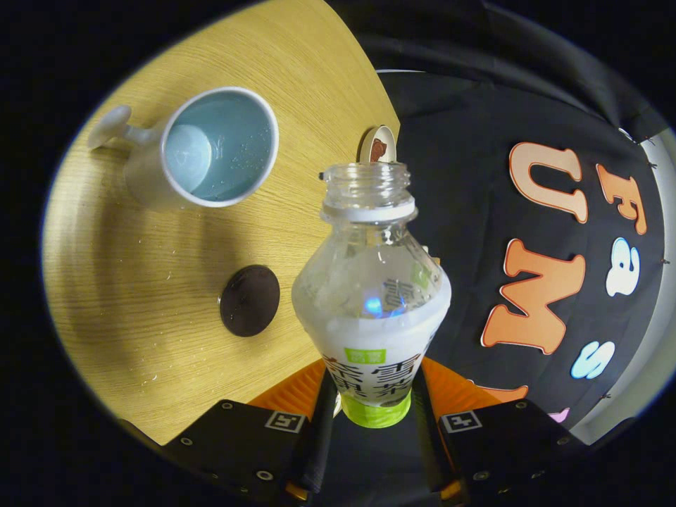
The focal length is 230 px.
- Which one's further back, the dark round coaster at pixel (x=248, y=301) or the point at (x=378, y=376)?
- The dark round coaster at pixel (x=248, y=301), it's more distant.
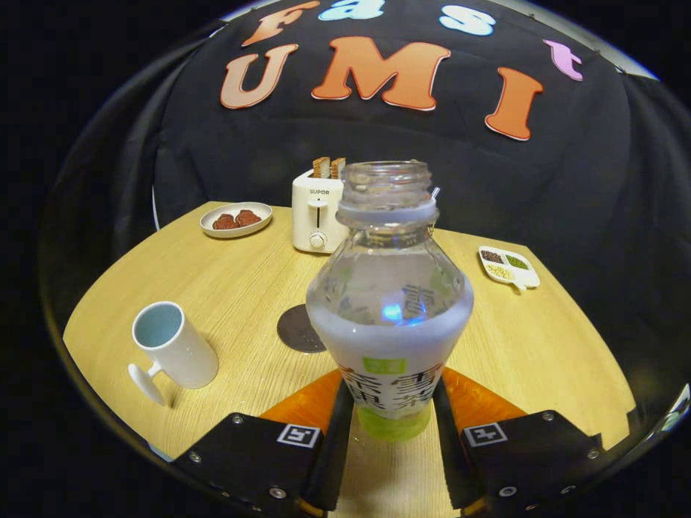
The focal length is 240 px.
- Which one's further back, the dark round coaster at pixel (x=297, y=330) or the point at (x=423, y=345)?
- The dark round coaster at pixel (x=297, y=330), it's more distant.
